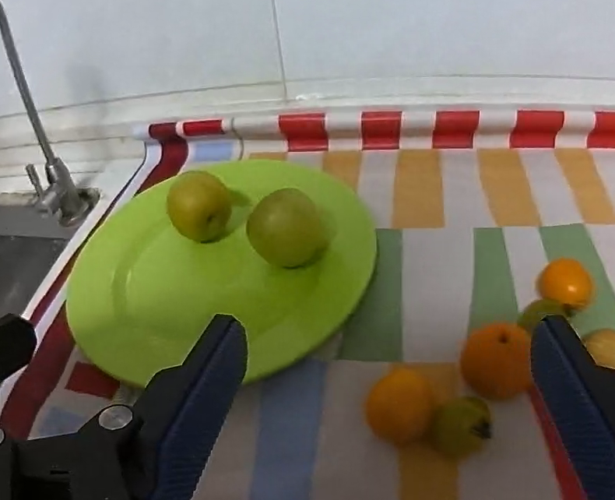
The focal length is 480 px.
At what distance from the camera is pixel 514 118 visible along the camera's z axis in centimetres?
37.2

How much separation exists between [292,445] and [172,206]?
0.607ft

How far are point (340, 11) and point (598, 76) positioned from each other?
241 mm

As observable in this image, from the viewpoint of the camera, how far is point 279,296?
30.1 cm

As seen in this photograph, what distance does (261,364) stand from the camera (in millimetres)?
252

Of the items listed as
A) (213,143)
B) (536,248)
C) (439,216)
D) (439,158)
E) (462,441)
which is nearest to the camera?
(462,441)

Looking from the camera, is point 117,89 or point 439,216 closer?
point 439,216

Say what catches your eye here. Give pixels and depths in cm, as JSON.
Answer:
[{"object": "lime green plate", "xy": [149, 301], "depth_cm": 31.6}]

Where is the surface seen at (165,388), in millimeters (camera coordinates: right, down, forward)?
(-29, 28, 91)

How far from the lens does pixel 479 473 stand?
0.656 ft

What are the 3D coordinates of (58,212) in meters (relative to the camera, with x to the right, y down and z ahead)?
(-0.256, -0.030, 0.443)

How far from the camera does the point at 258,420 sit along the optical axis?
24.4 cm

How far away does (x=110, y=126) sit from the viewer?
0.471m

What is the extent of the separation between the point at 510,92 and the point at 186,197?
0.289 meters

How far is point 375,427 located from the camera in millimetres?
214

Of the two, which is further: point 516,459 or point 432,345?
point 432,345

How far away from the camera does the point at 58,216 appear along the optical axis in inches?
17.47

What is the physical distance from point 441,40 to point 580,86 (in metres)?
0.136
